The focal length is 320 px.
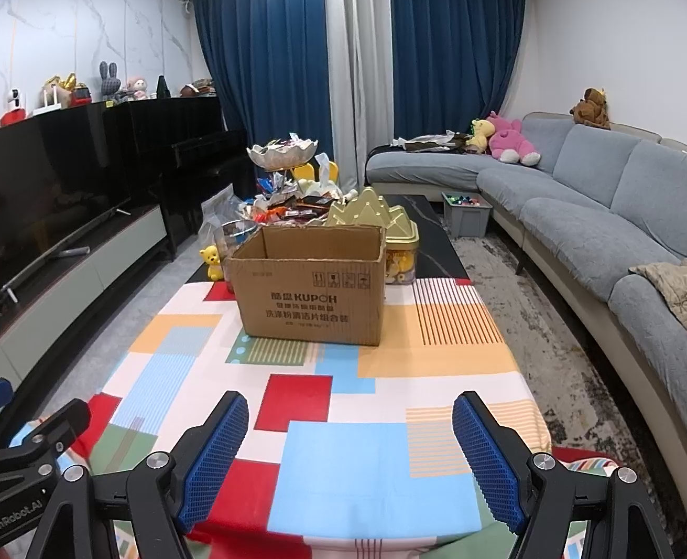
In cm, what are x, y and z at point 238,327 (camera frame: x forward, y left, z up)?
(57.9, 19.7, -8.8)

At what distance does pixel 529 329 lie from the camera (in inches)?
43.36

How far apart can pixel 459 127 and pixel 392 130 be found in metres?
0.616

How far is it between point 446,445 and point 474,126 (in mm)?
2734

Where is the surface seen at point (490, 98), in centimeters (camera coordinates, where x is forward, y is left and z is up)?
(236.8, -130.1, 165.7)

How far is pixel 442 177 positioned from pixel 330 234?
1669 millimetres

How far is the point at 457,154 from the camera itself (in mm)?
2142

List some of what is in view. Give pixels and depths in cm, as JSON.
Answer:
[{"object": "smooth printed cloth", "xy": [398, 363], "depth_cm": 47.2}, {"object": "box", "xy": [312, 288], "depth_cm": 47.1}, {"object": "sofa", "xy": [608, 217], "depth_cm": 106.7}]

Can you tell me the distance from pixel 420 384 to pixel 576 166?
6.451ft

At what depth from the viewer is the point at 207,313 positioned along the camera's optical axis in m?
0.625

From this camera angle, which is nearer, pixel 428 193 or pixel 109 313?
pixel 109 313

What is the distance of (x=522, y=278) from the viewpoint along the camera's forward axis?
1.430 metres

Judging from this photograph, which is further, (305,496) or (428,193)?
(428,193)

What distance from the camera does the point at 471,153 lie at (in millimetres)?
2292

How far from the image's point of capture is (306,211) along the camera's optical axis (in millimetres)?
769

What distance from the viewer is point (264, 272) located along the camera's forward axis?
473 millimetres

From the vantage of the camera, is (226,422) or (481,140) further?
(481,140)

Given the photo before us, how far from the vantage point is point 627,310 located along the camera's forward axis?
0.625 m
